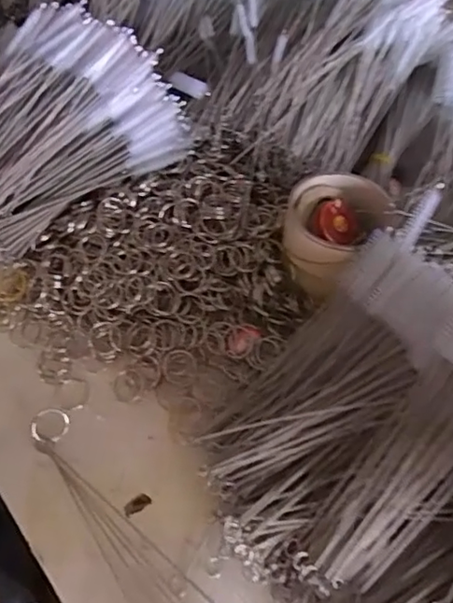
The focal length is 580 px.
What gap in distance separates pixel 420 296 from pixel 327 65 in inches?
9.78

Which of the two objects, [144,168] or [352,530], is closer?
[352,530]

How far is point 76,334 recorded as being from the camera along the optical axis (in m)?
0.450

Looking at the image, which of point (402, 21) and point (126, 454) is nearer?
point (126, 454)

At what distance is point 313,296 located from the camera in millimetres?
471

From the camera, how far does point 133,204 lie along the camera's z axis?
49.2 centimetres

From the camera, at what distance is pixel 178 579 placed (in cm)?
36.7

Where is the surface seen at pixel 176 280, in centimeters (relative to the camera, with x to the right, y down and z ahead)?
(-4.0, -1.7, 45.8)

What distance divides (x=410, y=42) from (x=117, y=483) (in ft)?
1.452

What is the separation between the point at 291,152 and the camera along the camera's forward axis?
0.487 meters

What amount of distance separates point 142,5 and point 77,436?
19.35 inches

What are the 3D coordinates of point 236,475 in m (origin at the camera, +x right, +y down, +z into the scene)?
(0.006, 0.107, 0.376)

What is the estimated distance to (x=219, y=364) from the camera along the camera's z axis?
44.5cm

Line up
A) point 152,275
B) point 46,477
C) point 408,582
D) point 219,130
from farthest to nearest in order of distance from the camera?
point 219,130 → point 152,275 → point 46,477 → point 408,582

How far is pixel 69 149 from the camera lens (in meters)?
0.488

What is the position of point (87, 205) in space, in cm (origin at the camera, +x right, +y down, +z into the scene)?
(-12.1, -8.3, 48.9)

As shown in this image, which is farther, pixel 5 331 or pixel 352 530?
pixel 5 331

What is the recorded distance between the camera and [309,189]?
468 mm

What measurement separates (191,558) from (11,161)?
336 millimetres

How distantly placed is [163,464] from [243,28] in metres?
0.398

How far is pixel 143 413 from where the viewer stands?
1.415 ft

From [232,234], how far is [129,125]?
0.445 ft

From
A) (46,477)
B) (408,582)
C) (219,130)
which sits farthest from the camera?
(219,130)
